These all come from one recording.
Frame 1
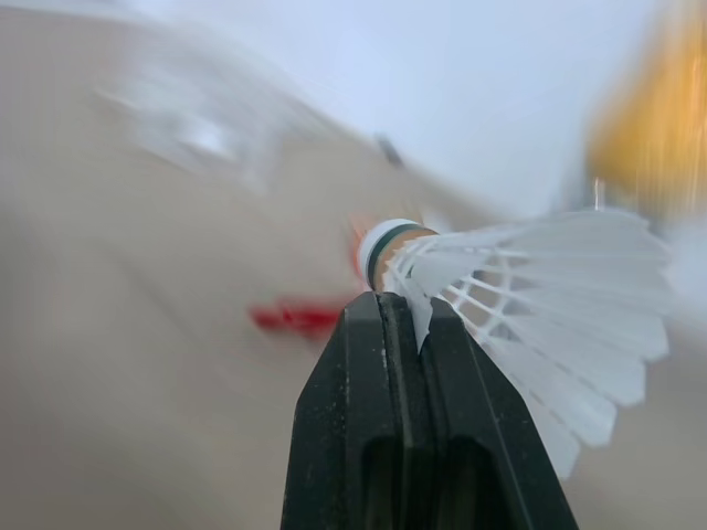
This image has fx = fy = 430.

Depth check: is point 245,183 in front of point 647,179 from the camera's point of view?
no
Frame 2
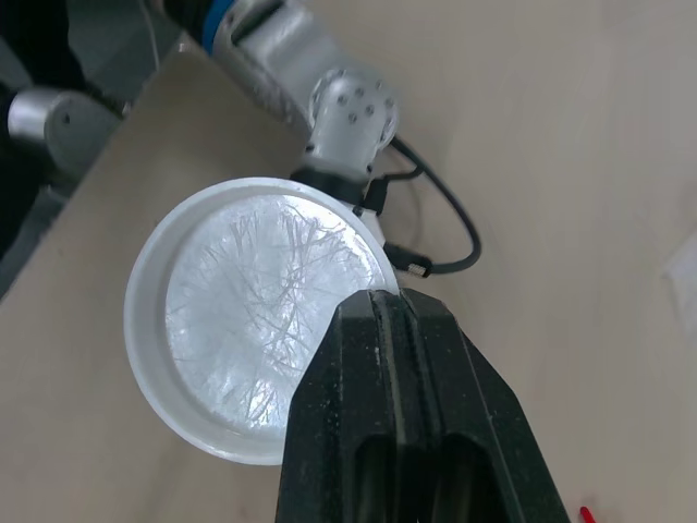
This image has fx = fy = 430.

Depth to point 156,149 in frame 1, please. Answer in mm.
roughly 394 mm
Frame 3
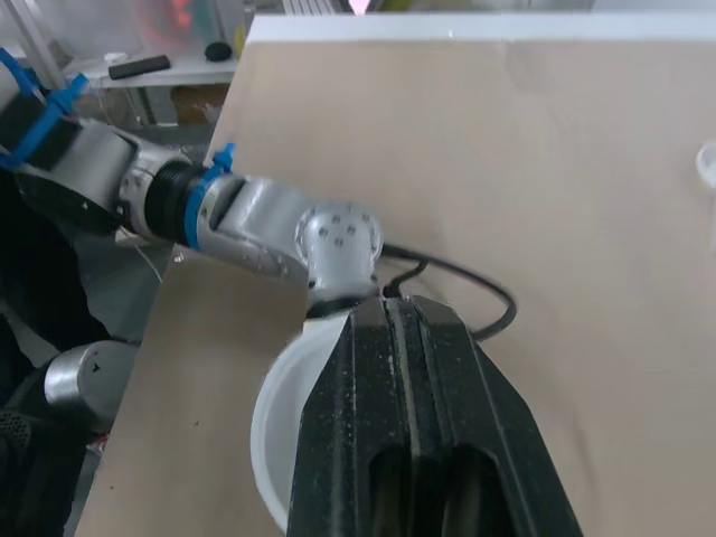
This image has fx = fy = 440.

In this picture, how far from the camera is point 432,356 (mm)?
roughly 67 mm
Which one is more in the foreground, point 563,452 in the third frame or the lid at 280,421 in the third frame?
the lid at 280,421 in the third frame
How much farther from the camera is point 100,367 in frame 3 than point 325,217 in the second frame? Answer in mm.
304 mm
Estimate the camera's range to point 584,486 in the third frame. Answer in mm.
roughly 240 mm
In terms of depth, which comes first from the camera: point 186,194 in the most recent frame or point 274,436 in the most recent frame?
point 274,436 in the most recent frame
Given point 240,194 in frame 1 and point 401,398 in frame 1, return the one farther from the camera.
point 240,194 in frame 1
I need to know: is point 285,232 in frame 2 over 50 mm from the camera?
yes
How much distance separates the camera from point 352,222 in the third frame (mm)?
roughly 263 mm
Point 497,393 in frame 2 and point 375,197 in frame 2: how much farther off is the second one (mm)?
roughly 202 mm
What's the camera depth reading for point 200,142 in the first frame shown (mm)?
roughly 425 mm
